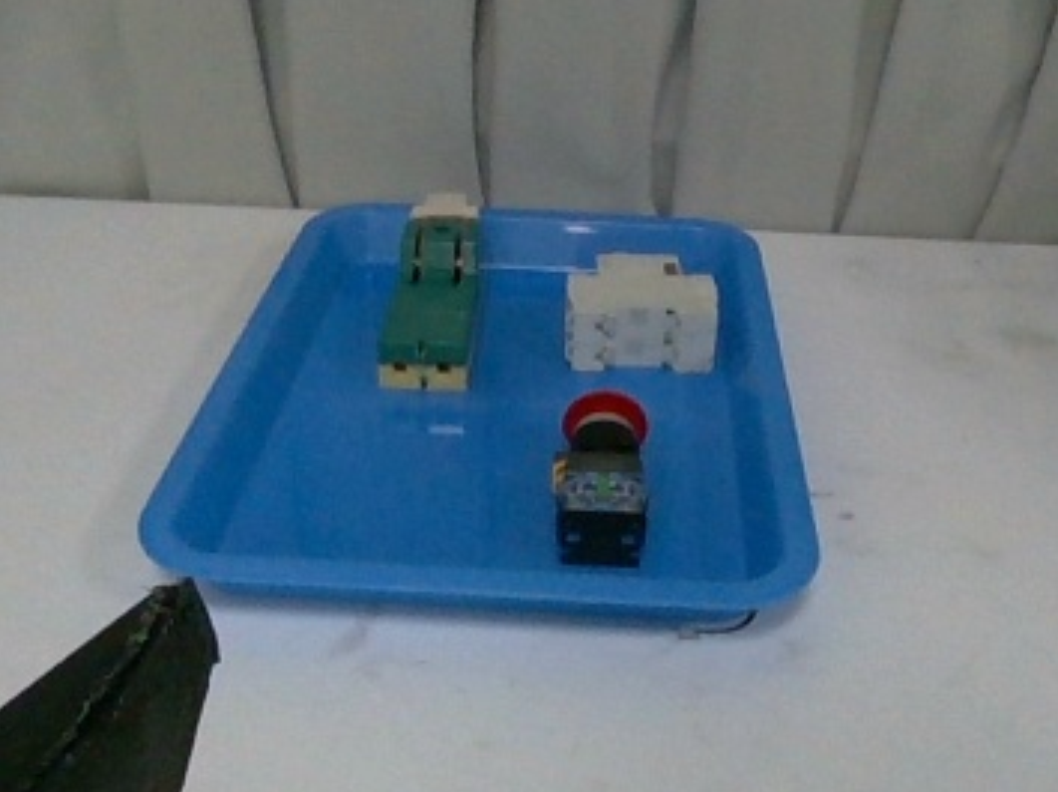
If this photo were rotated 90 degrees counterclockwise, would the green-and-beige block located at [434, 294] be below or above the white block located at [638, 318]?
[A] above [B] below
B
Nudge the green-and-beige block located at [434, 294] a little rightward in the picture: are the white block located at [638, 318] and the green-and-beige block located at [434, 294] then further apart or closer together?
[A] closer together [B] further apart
A
